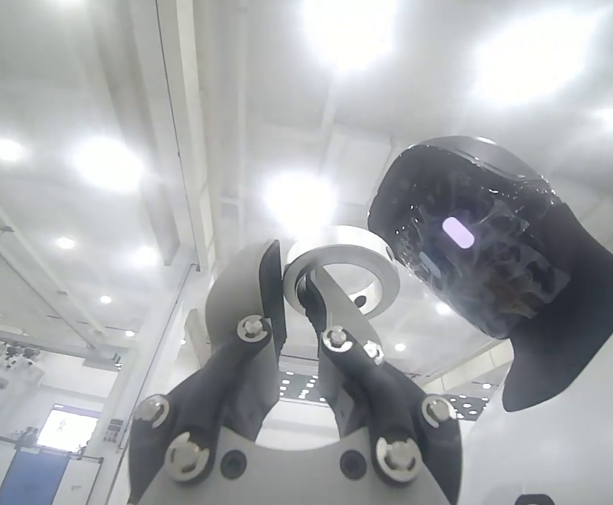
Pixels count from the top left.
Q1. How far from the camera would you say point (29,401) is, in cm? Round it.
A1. It's about 470 centimeters away.

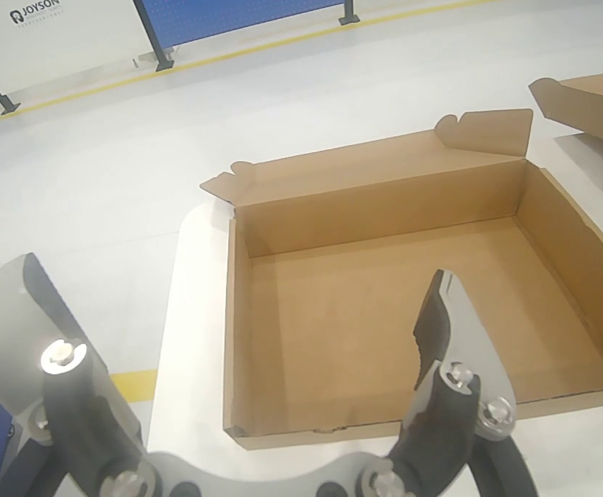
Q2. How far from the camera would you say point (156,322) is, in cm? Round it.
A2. It's about 126 centimeters away.

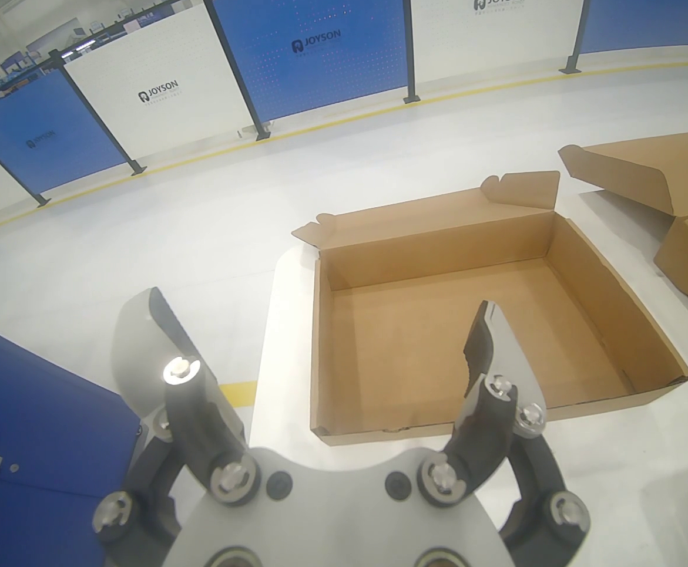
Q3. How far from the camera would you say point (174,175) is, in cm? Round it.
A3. It's about 278 centimeters away.

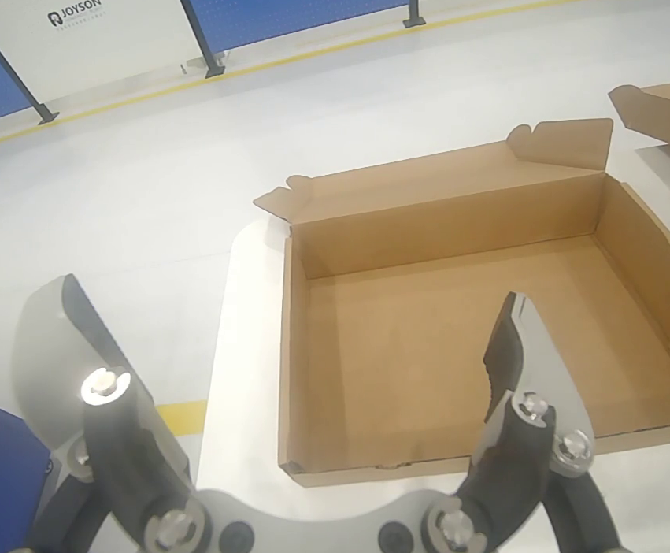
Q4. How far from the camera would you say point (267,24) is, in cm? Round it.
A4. It's about 267 centimeters away.

